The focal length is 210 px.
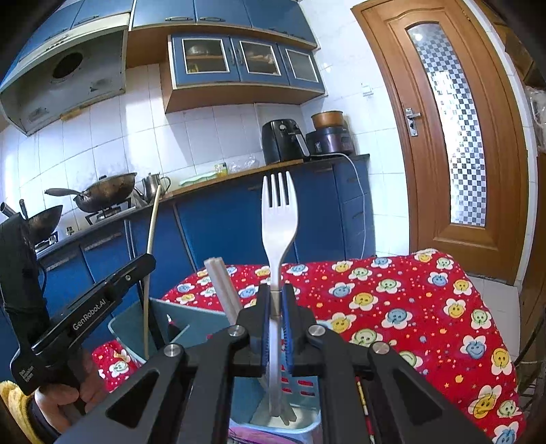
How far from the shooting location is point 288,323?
84mm

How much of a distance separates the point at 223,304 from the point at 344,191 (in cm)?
118.2

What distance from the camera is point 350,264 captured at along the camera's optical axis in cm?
36.5

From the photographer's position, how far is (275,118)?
1406 mm

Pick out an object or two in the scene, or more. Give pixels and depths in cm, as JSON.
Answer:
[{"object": "caddy", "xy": [164, 314], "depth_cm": 18.0}, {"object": "fork", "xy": [278, 212], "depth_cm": 13.9}, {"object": "red-clothed tabletop", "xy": [410, 301], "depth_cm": 23.0}]

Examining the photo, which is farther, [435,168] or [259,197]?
[435,168]

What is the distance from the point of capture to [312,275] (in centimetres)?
36.8

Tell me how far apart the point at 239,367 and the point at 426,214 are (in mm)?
1422

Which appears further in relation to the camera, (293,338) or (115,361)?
(115,361)

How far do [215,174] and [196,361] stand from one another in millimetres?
1175

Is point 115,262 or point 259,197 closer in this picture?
point 115,262

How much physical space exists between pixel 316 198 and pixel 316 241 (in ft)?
0.737

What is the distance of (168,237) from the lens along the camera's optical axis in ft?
2.159

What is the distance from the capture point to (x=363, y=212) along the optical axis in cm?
132.2

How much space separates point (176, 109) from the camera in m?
0.981

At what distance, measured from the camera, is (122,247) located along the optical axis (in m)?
0.564

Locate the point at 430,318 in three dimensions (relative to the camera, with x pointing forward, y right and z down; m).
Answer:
(0.188, 0.190, 0.098)

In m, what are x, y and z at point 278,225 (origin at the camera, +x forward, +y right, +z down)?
(0.136, 0.003, -0.008)
